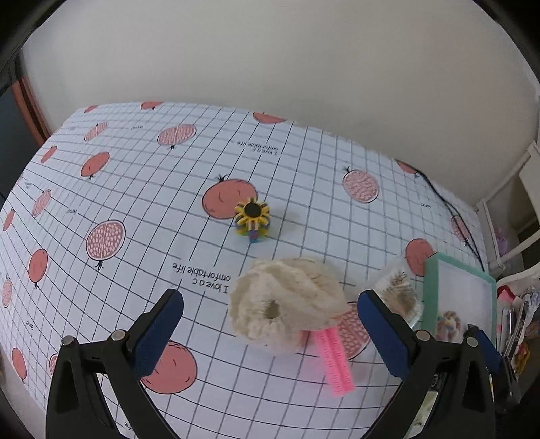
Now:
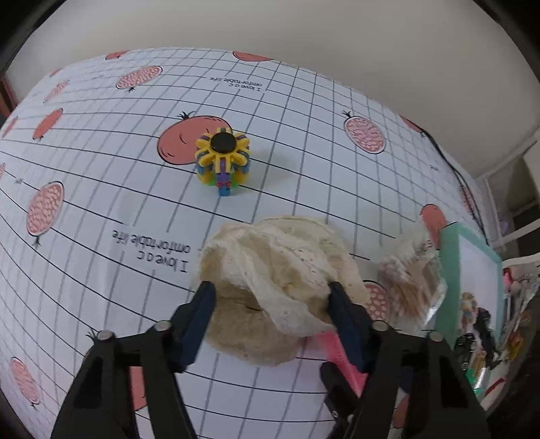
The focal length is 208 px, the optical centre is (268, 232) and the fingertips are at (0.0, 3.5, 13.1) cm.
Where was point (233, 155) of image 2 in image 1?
[259, 218]
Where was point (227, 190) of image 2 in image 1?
[255, 239]
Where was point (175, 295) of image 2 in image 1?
[219, 308]
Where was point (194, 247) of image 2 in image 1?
[233, 277]
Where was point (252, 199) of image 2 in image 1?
[272, 245]
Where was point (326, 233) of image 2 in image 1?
[321, 269]
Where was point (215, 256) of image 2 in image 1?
[248, 282]
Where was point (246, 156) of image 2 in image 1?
[268, 219]
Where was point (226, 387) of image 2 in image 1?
[250, 372]
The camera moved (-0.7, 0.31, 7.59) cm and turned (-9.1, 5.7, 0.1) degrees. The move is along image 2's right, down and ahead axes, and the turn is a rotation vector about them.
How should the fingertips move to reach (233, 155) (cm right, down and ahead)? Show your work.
Match in image 1: (259, 218)
Lens distortion: too large to triangulate
Estimated depth ≈ 12.3 cm
Right of the camera ≈ -2.2 cm
Down from the camera ≈ -4.9 cm
Offset = (right, down, depth) - fingertips = (-2.2, -4.9, 12.3) - (0.0, 3.5, 13.1) = (-2.2, -8.4, -0.8) cm
Would closing now pinch that exact spot? no
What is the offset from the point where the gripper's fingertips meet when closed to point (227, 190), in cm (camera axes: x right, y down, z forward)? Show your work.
Match in image 1: (255, 239)
Lens distortion: too large to triangulate
Estimated depth ≈ 14.9 cm
Right of the camera = (x - centre x) × depth / focal length = (227 - 268) × 14.9 / 208 = -2.9 cm
Down from the camera = (y - centre y) × depth / focal length = (190 - 232) × 14.9 / 208 = -3.0 cm
Offset = (right, down, depth) - fingertips = (-2.9, -3.0, 14.9) - (0.0, 3.5, 13.1) = (-2.9, -6.5, 1.8) cm
Would closing now pinch that exact spot? no
